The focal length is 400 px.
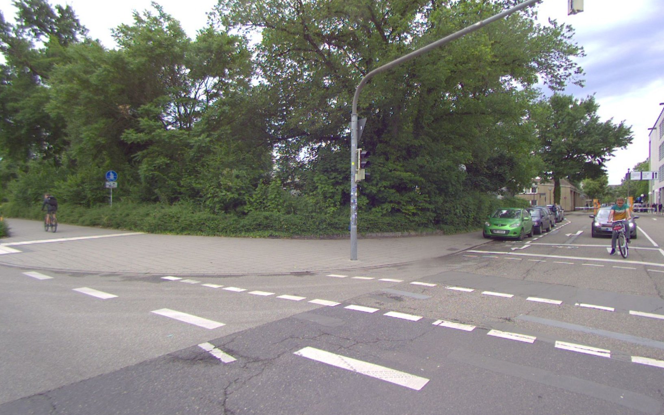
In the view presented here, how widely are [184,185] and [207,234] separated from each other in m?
5.10

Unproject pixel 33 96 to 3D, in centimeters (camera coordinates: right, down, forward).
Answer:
(-2253, -804, 2933)

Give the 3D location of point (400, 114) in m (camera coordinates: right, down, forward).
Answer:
(3.44, -4.53, 20.23)

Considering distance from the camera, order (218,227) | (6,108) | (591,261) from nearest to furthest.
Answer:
(591,261) < (218,227) < (6,108)

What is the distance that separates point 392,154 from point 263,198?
7.04 m

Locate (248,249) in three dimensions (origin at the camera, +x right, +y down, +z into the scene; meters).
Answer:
(-2.59, 1.24, 12.36)

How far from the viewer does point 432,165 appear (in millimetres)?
18723

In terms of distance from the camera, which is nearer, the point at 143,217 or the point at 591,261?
the point at 591,261

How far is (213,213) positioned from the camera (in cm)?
1713

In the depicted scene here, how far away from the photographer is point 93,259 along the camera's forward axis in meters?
10.2

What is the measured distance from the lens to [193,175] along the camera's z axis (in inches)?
763

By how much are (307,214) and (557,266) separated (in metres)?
9.86

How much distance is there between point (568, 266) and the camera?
33.6 feet

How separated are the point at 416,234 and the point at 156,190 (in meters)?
13.6

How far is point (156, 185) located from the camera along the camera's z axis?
19144 mm

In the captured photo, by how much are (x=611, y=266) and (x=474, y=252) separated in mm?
3910

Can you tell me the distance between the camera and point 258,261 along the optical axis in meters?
10.3

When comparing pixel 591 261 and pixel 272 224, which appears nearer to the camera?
pixel 591 261

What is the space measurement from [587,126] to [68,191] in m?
65.6

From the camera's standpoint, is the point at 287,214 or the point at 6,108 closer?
the point at 287,214

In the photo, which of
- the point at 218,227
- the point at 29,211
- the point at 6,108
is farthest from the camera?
the point at 6,108

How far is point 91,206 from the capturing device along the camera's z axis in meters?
22.5

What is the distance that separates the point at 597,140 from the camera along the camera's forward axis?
2495 inches
